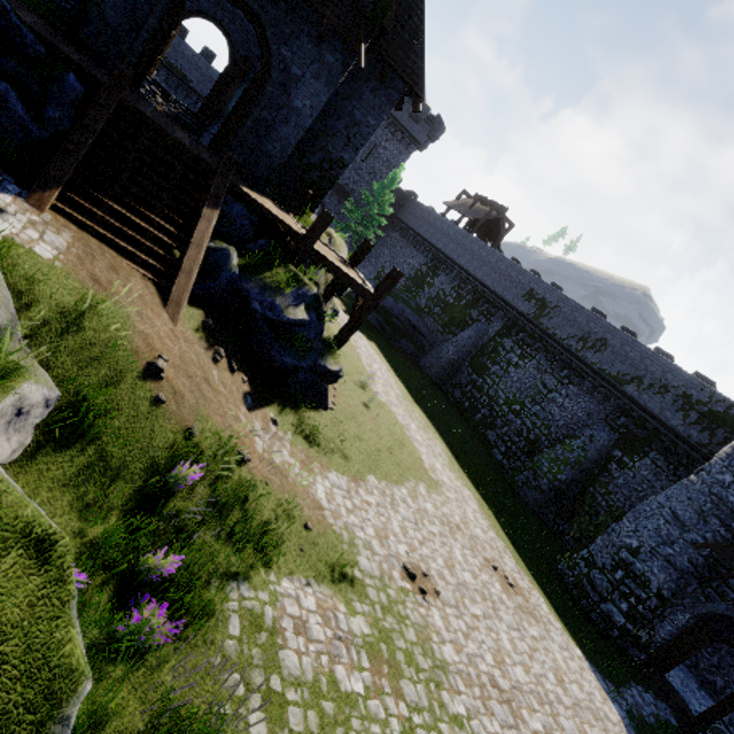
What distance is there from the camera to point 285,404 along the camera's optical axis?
1457 centimetres

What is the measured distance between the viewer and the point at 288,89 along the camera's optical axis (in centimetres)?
1528

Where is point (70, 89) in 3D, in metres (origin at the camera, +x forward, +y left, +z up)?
(10.70, 6.38, 5.93)

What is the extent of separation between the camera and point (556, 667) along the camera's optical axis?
1433 centimetres

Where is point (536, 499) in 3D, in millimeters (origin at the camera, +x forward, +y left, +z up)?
(28530, -9036, -7227)

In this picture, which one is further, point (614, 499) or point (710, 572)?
point (614, 499)

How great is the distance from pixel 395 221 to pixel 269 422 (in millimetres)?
48388

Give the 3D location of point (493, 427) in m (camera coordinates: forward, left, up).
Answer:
(34.71, -8.17, -4.04)

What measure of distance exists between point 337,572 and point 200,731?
4.93 m

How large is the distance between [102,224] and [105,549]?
6.96 m

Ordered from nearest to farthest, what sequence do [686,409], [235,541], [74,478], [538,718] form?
1. [74,478]
2. [235,541]
3. [538,718]
4. [686,409]

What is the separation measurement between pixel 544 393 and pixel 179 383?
27.8 m

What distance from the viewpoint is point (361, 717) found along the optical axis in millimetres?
7863

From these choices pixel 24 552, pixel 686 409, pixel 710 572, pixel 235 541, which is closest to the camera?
pixel 24 552

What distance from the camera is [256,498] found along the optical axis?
386 inches

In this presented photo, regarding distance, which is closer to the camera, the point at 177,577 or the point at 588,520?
the point at 177,577

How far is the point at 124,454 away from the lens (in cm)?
774

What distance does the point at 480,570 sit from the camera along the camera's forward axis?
52.1 ft

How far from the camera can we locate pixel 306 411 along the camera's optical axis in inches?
599

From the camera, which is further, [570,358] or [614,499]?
[570,358]

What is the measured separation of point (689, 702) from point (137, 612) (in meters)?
24.8

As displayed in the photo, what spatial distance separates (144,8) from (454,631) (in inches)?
684

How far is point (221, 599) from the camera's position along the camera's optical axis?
762cm
